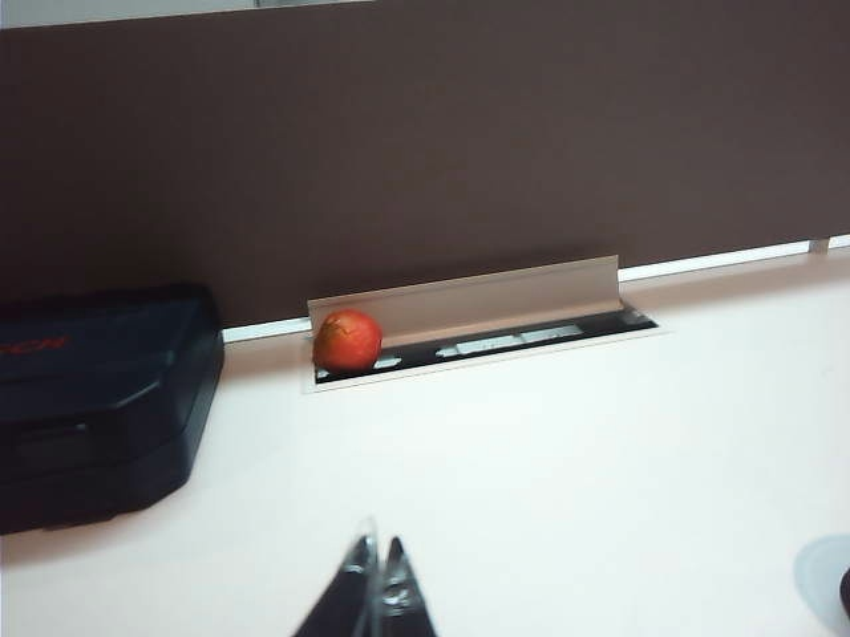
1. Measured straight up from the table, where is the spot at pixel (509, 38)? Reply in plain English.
Its height is 30cm.
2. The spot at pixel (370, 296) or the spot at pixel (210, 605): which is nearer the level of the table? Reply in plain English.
It's the spot at pixel (210, 605).
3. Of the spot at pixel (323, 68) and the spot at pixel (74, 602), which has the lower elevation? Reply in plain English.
It's the spot at pixel (74, 602).
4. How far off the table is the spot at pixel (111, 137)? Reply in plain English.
Its height is 24cm.
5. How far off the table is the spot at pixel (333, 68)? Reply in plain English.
It's 29cm up.
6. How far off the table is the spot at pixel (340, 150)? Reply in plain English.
It's 21cm up.
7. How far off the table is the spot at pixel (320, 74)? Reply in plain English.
Its height is 28cm.
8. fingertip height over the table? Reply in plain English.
I'd estimate 22cm.
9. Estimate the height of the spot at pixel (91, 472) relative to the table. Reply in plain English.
It's 4cm up.
